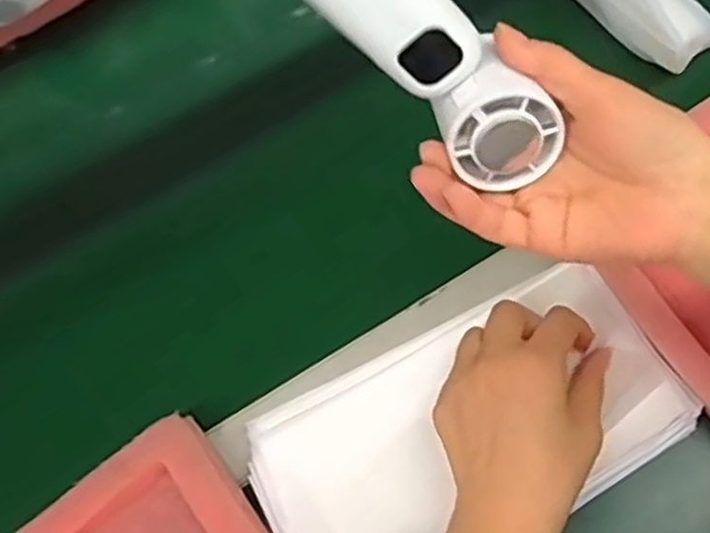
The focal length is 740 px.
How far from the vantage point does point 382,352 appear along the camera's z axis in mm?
472

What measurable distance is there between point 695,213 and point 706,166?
2.1 centimetres

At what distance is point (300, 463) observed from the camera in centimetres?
44.4

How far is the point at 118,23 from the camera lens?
70.0cm

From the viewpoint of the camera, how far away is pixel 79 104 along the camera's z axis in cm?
71.0

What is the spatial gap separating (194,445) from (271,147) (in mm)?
224

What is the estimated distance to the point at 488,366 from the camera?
1.250 ft

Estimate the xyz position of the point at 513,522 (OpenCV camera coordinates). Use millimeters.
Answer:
(78, 120, 350)

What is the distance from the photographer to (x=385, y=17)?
0.926 ft

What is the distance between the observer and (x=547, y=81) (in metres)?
0.305

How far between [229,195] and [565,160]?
305 mm

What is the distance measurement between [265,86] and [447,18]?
314 millimetres

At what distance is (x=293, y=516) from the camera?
0.437 m

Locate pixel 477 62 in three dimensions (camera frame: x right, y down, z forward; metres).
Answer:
(0.055, -0.089, 0.310)

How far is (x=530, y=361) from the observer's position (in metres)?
0.372

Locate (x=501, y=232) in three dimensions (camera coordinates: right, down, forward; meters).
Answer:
(0.068, -0.016, 0.324)

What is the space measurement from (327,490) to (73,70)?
459mm
